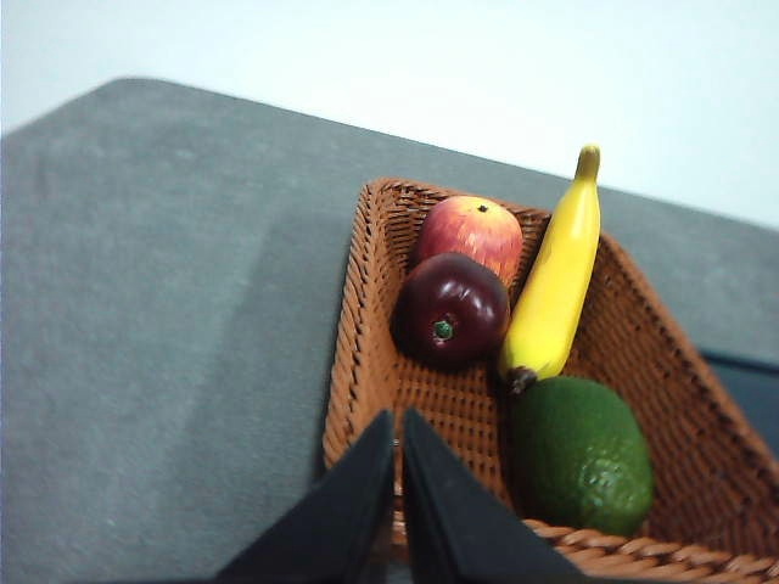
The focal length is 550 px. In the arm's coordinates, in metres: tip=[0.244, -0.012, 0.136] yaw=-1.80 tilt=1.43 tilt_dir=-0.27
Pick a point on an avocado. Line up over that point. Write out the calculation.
Avocado: pixel (583, 454)
Where the gripper would land: below the image
Gap right in the image ≈ 0.092 m
Gap up in the image ≈ 0.071 m
Image right, in the arm's axes = (cos(yaw), sin(yaw)) = (cos(-1.80), sin(-1.80)) = (-0.227, -0.974)
Image up, in the arm's axes = (-sin(yaw), cos(yaw)) = (0.974, -0.227)
Move = gap right * image right + gap up * image up = 0.092 * (-0.227, -0.974) + 0.071 * (0.974, -0.227) = (0.048, -0.106) m
New position = tip + move = (0.244, -0.012) + (0.048, -0.106) = (0.292, -0.118) m
Length of the move = sqrt(0.048^2 + (-0.106)^2) = 0.116 m
Lined up before the move (within 0.02 m)? 0.116 >= 0.02, so no
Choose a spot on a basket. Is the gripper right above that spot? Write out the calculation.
Basket: pixel (366, 305)
Where the gripper would land: below the image
Gap right in the image ≈ -0.003 m
Gap up in the image ≈ 0.129 m
Image right, in the arm's axes = (cos(yaw), sin(yaw)) = (cos(-1.80), sin(-1.80)) = (-0.227, -0.974)
Image up, in the arm's axes = (-sin(yaw), cos(yaw)) = (0.974, -0.227)
Move = gap right * image right + gap up * image up = -0.003 * (-0.227, -0.974) + 0.129 * (0.974, -0.227) = (0.126, -0.026) m
New position = tip + move = (0.244, -0.012) + (0.126, -0.026) = (0.370, -0.038) m
Length of the move = sqrt(0.126^2 + (-0.026)^2) = 0.129 m
Lined up (within 0.02 m)? 0.129 >= 0.02, so no
